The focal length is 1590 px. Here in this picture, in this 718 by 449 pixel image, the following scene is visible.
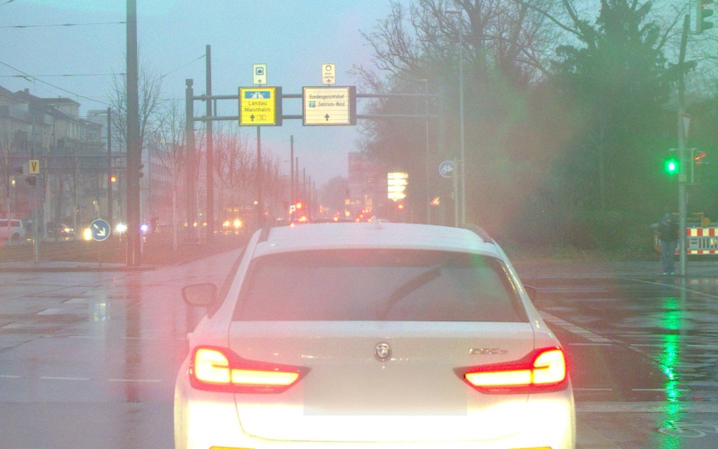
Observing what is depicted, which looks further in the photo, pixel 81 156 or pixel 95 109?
pixel 81 156

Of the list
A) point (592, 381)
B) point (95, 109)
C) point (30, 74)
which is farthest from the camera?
point (30, 74)

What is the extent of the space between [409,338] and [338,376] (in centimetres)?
33

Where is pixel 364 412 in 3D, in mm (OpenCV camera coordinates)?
(24, 753, 6397)

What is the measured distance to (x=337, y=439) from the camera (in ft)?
21.1

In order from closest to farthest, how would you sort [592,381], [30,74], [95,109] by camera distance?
[592,381] < [95,109] < [30,74]

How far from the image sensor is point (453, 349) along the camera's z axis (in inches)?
254

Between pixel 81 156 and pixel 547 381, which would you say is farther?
pixel 81 156

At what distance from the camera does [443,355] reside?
6.43 m

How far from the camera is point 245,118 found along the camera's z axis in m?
69.2

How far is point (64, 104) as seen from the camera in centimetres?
4466

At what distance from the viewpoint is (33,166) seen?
160 ft

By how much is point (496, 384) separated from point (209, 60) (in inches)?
2498

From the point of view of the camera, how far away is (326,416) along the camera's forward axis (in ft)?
21.2

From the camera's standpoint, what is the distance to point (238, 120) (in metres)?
69.2

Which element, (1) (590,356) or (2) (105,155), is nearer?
(1) (590,356)

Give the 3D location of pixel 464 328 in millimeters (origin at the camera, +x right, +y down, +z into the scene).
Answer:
(430, 420, 6488)

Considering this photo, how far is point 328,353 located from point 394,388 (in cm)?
30

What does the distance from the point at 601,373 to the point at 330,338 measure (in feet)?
3.66

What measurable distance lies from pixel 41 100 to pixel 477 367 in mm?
43706

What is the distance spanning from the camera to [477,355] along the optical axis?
253 inches

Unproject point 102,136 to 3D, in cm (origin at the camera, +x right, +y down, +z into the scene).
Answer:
(-792, -269, 4899)

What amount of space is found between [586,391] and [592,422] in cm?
44
